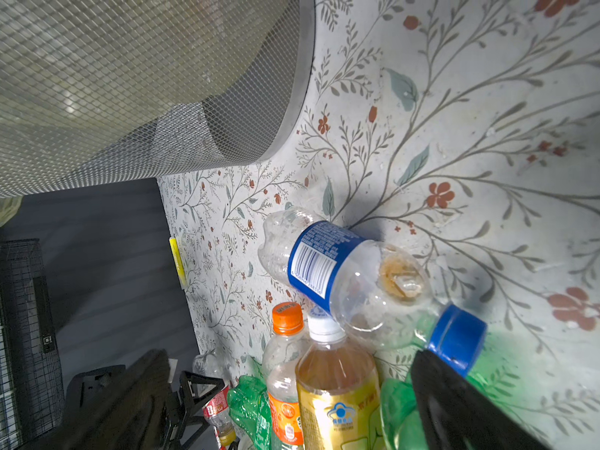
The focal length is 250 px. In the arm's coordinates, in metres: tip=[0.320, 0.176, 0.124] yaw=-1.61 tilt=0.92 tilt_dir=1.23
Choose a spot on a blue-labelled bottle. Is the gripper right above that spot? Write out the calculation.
Blue-labelled bottle: pixel (377, 282)
Going straight down, the gripper lands at: (390, 305)
Gap right in the picture ≈ -0.009 m
Gap up in the picture ≈ 0.009 m
Picture right, in the arm's axes = (cos(yaw), sin(yaw)) = (cos(-1.61), sin(-1.61)) = (-0.039, -0.999)
Picture up, in the arm's axes = (-sin(yaw), cos(yaw)) = (0.999, -0.039)
Move = gap right · picture right + gap up · picture up = -0.009 · (-0.039, -0.999) + 0.009 · (0.999, -0.039) = (0.009, 0.009) m
New position = tip + move = (0.320, 0.176) + (0.009, 0.009) = (0.329, 0.185) m
Length of the move = √(0.009² + 0.009²) = 0.013 m
Lined up (within 0.02 m)? 0.013 < 0.02, so yes
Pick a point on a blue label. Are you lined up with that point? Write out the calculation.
Blue label: pixel (324, 244)
Going straight down, the gripper lands at: (390, 305)
Gap right in the picture ≈ -0.050 m
Gap up in the picture ≈ 0.019 m
Picture right, in the arm's axes = (cos(yaw), sin(yaw)) = (cos(-1.61), sin(-1.61)) = (-0.039, -0.999)
Picture up, in the arm's axes = (-sin(yaw), cos(yaw)) = (0.999, -0.039)
Move = gap right · picture right + gap up · picture up = -0.050 · (-0.039, -0.999) + 0.019 · (0.999, -0.039) = (0.021, 0.049) m
New position = tip + move = (0.320, 0.176) + (0.021, 0.049) = (0.341, 0.225) m
Length of the move = √(0.021² + 0.049²) = 0.053 m
Lined up (within 0.02 m)? 0.053 ≥ 0.02, so no
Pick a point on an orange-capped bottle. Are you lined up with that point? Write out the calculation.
Orange-capped bottle: pixel (290, 342)
Going straight down, the gripper lands at: (390, 305)
Gap right in the picture ≈ -0.104 m
Gap up in the picture ≈ -0.089 m
Picture right, in the arm's axes = (cos(yaw), sin(yaw)) = (cos(-1.61), sin(-1.61)) = (-0.039, -0.999)
Picture up, in the arm's axes = (-sin(yaw), cos(yaw)) = (0.999, -0.039)
Move = gap right · picture right + gap up · picture up = -0.104 · (-0.039, -0.999) + (-0.089) · (0.999, -0.039) = (-0.085, 0.107) m
New position = tip + move = (0.320, 0.176) + (-0.085, 0.107) = (0.235, 0.283) m
Length of the move = √((-0.085)² + 0.107²) = 0.137 m
Lined up (within 0.02 m)? 0.137 ≥ 0.02, so no
